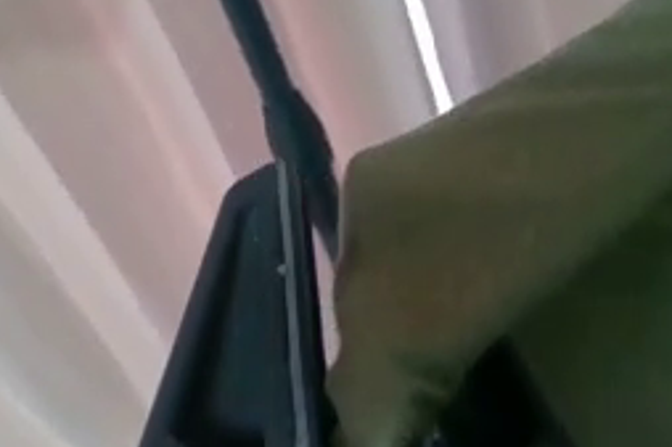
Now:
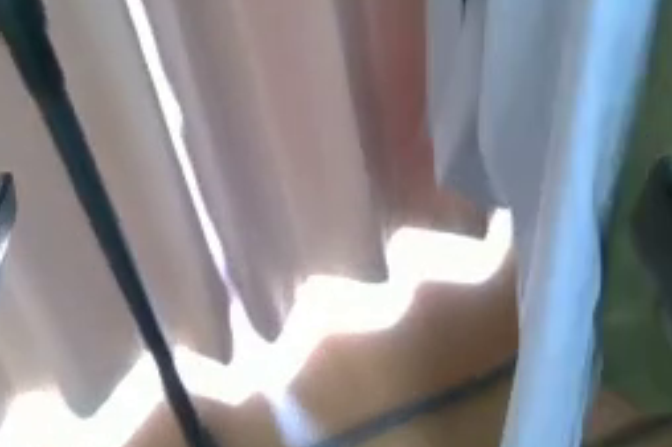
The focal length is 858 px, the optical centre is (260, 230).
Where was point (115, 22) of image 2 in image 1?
[413, 96]
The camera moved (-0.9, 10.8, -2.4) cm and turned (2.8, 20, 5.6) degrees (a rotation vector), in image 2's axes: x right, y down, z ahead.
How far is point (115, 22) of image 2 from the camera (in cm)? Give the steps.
In image 1: (413, 96)
Lens distortion: small
Without the rotation = (413, 96) rotated by (-2.8, -20, -5.6) degrees = (99, 139)
Shift in y = 139 - 22 = 117 px
Pixels from centre = 139 - 230 = -91 px
Depth = (focal length * move down - pixels from centre * move ahead) / shift = (858 * 10.8 - (-91) * (-2.4)) / 117 = (9266.4 - 218.4) / 117 = 9048 / 117 = 77.3 cm
